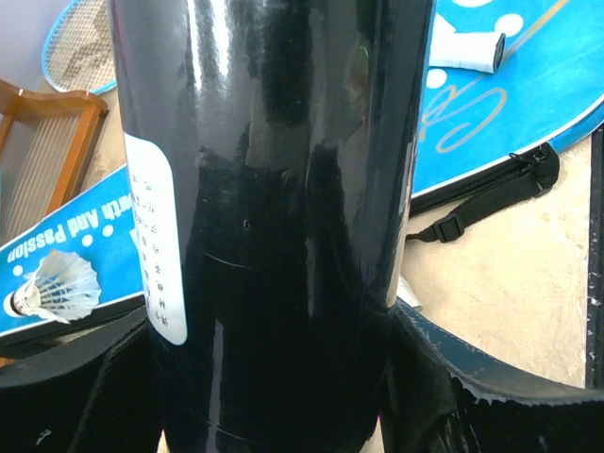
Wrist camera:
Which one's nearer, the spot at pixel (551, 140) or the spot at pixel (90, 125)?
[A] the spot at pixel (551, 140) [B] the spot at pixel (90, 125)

A

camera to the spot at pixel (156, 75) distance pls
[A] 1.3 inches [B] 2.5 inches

B

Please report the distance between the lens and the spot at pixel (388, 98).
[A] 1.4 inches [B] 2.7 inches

B

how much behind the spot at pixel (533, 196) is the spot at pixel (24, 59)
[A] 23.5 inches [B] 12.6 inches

B

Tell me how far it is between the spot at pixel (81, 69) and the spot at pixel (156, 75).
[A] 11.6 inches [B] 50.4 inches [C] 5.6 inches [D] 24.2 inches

D

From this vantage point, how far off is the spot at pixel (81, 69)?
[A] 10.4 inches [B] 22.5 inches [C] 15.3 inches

B

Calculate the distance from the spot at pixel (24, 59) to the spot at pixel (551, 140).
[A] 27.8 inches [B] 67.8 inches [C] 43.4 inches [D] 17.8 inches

A

